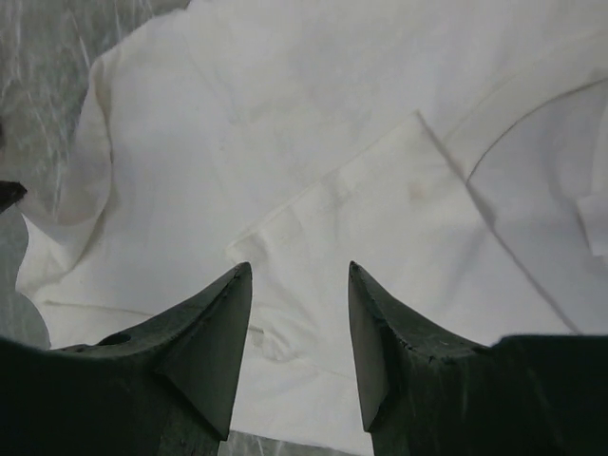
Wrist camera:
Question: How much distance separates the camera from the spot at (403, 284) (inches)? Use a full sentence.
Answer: From the lens, the spot at (403, 284) is about 9.7 inches away.

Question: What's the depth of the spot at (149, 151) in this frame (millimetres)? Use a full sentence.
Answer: In camera coordinates, the spot at (149, 151) has a depth of 349 millimetres.

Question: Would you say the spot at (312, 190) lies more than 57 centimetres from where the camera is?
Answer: no

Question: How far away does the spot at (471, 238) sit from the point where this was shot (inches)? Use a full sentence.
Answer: Measured from the camera, the spot at (471, 238) is 8.6 inches away.

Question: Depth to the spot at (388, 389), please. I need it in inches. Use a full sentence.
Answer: From the lens, the spot at (388, 389) is about 2.7 inches away.

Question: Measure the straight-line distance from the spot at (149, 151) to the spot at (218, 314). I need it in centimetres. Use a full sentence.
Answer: The direct distance between the spot at (149, 151) and the spot at (218, 314) works out to 29.5 centimetres.

